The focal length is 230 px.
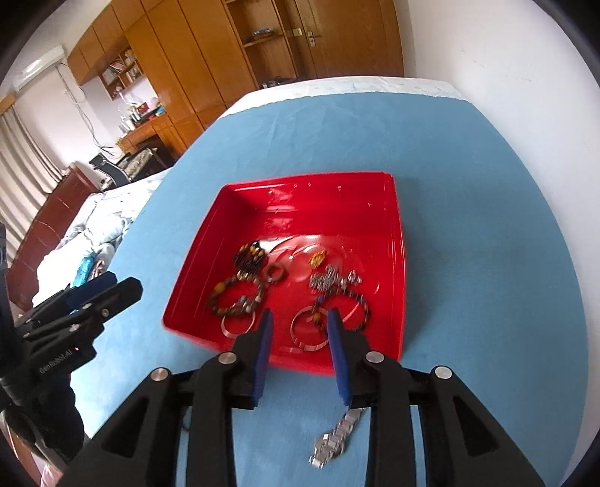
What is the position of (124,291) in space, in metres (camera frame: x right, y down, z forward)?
(-0.113, 0.024, 0.116)

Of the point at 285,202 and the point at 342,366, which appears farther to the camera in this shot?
the point at 285,202

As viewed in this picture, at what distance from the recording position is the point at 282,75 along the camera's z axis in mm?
1696

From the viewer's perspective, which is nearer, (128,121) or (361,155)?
(361,155)

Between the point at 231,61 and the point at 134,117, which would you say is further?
the point at 134,117

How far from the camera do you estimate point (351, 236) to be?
294mm

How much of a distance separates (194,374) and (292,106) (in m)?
0.758

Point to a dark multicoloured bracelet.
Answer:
[349, 307]

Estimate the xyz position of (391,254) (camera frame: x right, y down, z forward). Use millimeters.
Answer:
(111, -1, 263)

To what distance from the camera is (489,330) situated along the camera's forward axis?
0.602 ft

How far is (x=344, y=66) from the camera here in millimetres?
1753

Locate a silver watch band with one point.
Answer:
(336, 438)

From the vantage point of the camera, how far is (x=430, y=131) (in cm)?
40.4

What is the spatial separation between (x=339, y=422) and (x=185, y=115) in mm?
2656

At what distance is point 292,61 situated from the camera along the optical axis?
1.561 meters

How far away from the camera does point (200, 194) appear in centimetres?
44.7

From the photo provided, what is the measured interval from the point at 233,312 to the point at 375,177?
0.782 feet

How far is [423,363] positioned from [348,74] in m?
2.606

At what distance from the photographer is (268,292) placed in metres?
0.277
